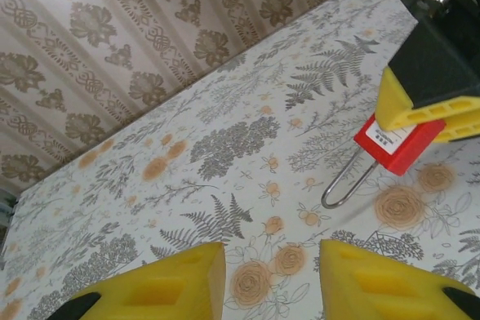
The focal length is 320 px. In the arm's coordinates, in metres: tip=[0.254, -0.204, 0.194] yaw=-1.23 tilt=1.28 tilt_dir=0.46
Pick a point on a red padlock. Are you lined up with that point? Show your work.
Red padlock: pixel (397, 142)
Where the gripper would land, going straight down: below the image
Gap right in the image: about 0.057 m
Gap up in the image: about 0.101 m
Image right, in the arm's axes = (cos(yaw), sin(yaw)) = (cos(-1.23), sin(-1.23)) = (0.334, -0.942)
Image up, in the arm's axes = (-sin(yaw), cos(yaw)) = (0.942, 0.334)
Move = gap right * image right + gap up * image up = 0.057 * (0.334, -0.942) + 0.101 * (0.942, 0.334) = (0.114, -0.020) m
Goal = tip + move = (0.254, -0.204) + (0.114, -0.020) = (0.368, -0.224) m
Length of the move = sqrt(0.114^2 + (-0.020)^2) = 0.116 m
Lined up (within 0.02 m)? 0.116 >= 0.02, so no
